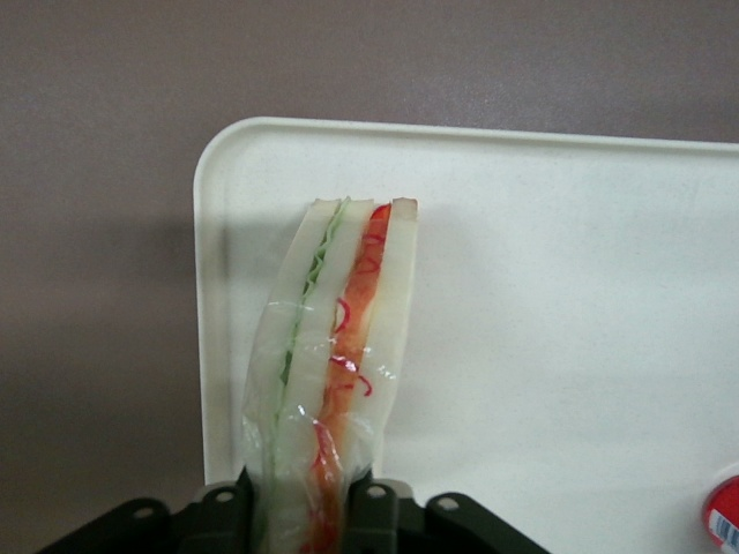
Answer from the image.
Q: how about the tray located at (554, 300), is it farther than 400 mm from the camera
(Y/N)
A: N.
Q: Okay, the spot at pixel (581, 380) versus the sandwich located at (335, 358): which one's closer to the camera?
A: The sandwich located at (335, 358) is closest.
Q: Guess how far the spot at pixel (493, 74) is from the lens.
A: Approximately 205 mm.
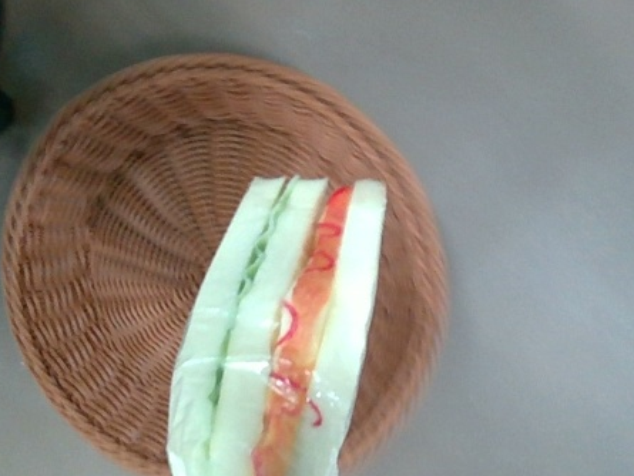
Q: how about the single round basket located at (107, 258), is it farther than 300 mm from the camera
(Y/N)
A: Y.
Q: Okay, the spot at pixel (93, 19) versus the sandwich located at (284, 374): which one's closer to the camera?
A: The sandwich located at (284, 374) is closest.
Q: Guess how far the spot at pixel (177, 71) is from the lens.
A: Approximately 345 mm.
